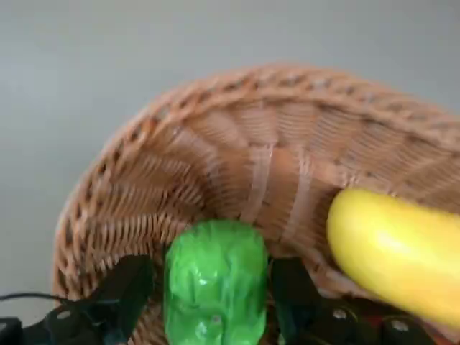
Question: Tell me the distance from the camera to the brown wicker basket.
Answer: 19.7 cm.

